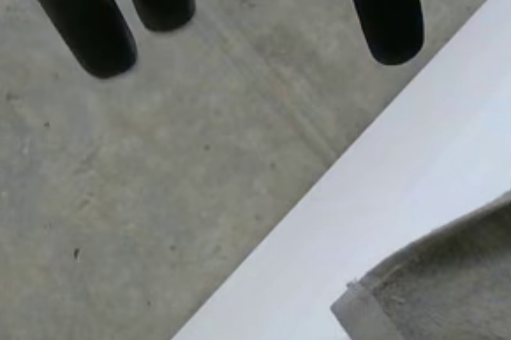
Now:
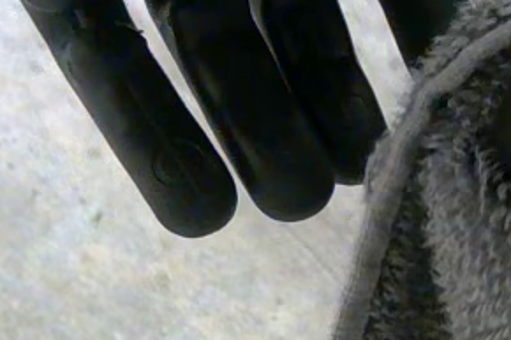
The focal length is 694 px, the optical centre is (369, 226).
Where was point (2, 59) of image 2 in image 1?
out of view
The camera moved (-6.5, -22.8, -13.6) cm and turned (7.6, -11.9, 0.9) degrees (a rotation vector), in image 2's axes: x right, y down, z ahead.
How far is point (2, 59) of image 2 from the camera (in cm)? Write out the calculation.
In image 1: out of view, so can't triangulate
Depth ~ 64.1 cm
